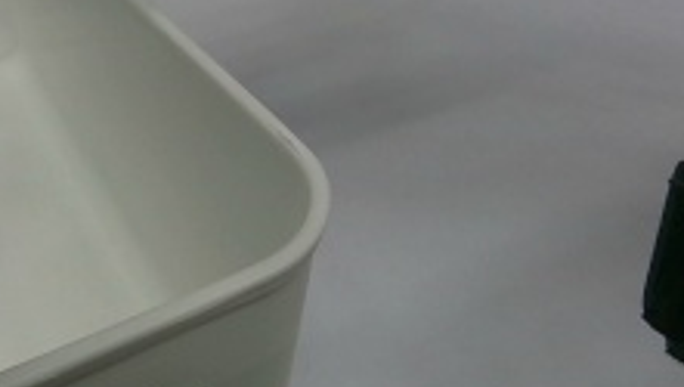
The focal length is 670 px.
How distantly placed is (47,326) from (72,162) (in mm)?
74

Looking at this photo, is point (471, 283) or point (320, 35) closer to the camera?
point (471, 283)

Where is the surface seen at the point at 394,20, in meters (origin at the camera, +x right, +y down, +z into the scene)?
(0.027, -0.093, 0.364)

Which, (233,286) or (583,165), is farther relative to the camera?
(583,165)

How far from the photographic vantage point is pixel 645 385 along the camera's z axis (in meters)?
0.207

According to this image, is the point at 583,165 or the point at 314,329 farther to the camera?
the point at 583,165

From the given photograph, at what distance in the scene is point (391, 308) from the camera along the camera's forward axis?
0.716 feet

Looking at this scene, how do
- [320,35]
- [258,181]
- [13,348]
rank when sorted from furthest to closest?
1. [320,35]
2. [13,348]
3. [258,181]

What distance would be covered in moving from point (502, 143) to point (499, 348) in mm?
104

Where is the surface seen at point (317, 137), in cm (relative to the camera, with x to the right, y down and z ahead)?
(-1.1, -2.3, 28.0)

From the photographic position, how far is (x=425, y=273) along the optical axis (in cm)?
23.0

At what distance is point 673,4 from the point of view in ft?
1.326

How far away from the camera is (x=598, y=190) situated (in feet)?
0.893

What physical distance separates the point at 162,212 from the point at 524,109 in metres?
0.186

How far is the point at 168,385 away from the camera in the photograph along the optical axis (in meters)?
0.100

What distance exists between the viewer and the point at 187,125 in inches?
5.87

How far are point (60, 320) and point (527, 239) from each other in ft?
0.525

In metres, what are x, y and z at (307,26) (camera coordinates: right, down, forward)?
(-0.019, -0.089, 0.353)

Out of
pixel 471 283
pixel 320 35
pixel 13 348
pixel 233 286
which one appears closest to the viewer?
pixel 233 286

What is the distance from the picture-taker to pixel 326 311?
214 millimetres

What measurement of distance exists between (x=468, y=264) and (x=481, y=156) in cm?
6.1

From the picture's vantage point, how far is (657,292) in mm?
91

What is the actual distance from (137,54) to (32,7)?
0.118m
